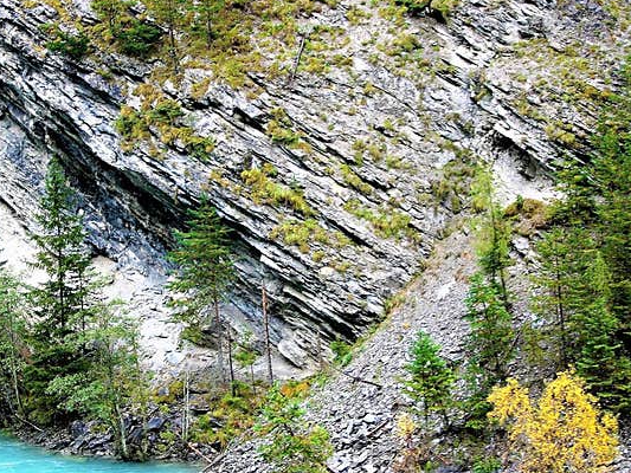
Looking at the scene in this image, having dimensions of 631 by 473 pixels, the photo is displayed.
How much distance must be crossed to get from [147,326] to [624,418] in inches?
852

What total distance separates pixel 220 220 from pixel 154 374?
7.89 m

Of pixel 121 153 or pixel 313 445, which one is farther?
pixel 121 153

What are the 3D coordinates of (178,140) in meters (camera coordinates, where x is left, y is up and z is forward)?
(6.80, 4.75, 37.13)

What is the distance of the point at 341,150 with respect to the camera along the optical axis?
1459 inches

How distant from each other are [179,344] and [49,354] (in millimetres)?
6044

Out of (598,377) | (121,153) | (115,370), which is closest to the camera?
(598,377)

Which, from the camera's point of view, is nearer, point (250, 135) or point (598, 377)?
point (598, 377)

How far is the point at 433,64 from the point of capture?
131 ft

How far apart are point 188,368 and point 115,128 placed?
1334cm

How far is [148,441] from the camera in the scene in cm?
3091

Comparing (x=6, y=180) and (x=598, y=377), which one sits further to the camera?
(x=6, y=180)

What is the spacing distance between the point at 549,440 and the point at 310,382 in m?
12.3

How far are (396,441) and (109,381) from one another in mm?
12888

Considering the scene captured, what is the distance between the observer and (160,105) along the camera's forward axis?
38.3 metres

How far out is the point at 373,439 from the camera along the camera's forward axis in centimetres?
2565

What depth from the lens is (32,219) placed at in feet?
135

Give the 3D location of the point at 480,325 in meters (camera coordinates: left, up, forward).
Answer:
(-5.59, -3.09, 26.26)

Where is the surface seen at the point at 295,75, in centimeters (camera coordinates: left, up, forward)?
(109, 821, 3930)

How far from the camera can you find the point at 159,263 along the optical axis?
1497 inches

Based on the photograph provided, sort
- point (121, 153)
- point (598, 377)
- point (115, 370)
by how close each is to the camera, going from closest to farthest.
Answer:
point (598, 377), point (115, 370), point (121, 153)

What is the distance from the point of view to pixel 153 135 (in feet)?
124

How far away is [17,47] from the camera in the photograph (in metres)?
41.0
